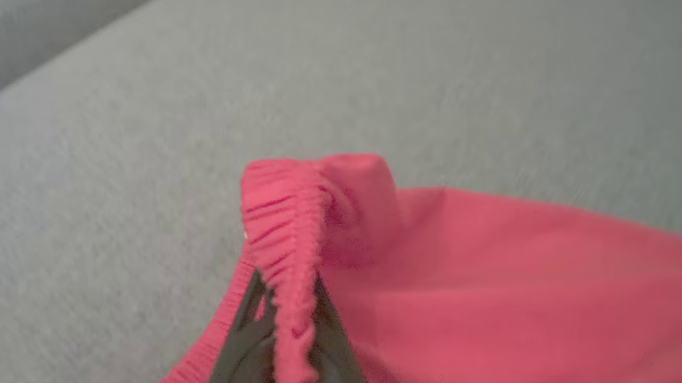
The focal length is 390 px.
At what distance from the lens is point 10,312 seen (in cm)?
11.9

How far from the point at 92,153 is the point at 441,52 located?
0.632ft

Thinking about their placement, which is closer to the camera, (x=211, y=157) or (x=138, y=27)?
(x=211, y=157)

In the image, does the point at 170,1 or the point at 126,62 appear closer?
the point at 126,62

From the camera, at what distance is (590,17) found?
28.4 centimetres

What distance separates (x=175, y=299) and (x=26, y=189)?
3.72 inches

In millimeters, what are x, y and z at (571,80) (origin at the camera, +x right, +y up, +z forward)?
(124, 60, 235)

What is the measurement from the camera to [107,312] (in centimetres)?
12.3

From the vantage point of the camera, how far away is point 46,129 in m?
0.18

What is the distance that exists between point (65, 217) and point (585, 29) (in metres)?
0.31

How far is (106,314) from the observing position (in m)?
0.12

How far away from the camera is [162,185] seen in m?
0.16

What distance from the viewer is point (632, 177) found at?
19.6 centimetres

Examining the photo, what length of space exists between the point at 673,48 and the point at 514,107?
0.14m

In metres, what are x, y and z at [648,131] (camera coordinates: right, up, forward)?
(0.153, 0.029, 0.218)

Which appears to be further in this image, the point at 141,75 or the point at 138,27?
the point at 138,27

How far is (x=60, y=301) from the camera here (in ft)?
0.41

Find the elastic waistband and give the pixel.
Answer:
(285, 212)
